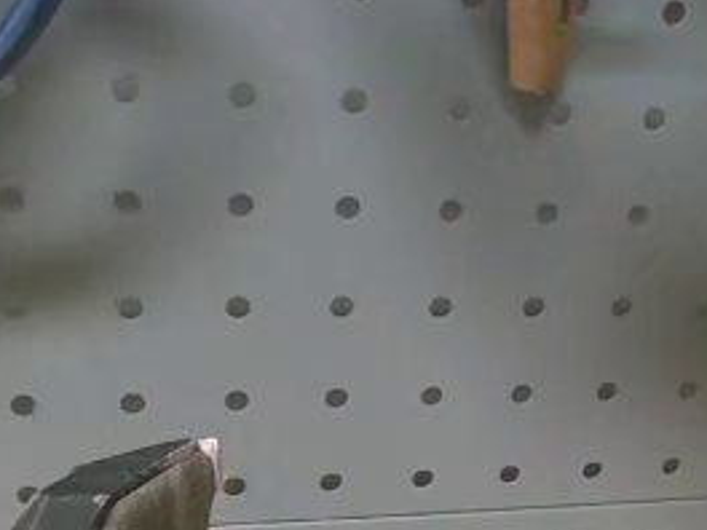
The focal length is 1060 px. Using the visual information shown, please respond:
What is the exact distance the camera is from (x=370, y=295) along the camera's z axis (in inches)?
9.95

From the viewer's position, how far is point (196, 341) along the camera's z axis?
9.80 inches

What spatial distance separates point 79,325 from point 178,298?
0.022 metres

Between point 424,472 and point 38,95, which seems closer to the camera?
point 38,95

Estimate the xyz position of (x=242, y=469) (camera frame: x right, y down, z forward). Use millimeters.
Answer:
(-28, 51, 263)

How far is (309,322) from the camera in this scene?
25.2 centimetres

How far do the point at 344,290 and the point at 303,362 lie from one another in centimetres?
2.1

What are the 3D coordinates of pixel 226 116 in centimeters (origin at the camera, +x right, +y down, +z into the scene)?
(-2.7, -3.1, 23.2)

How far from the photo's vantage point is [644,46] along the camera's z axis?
0.244 m

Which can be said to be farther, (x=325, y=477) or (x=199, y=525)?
(x=325, y=477)

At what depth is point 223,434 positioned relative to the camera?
0.848 ft

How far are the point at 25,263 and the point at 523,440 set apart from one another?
13.1 centimetres

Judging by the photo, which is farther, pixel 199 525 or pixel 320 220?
pixel 320 220

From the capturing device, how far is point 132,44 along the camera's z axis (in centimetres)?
22.4

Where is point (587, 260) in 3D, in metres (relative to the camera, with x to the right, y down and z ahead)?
(0.058, -0.001, 0.260)

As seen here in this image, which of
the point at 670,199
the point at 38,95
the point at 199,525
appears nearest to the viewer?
the point at 199,525

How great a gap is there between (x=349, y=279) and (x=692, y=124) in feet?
0.296

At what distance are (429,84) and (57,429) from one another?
4.58 inches

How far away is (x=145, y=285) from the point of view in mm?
242

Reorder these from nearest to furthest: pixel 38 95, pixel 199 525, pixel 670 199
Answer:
1. pixel 199 525
2. pixel 38 95
3. pixel 670 199

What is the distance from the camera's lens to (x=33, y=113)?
0.225m

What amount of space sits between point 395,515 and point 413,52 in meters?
0.121

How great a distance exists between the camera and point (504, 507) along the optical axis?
11.13 inches
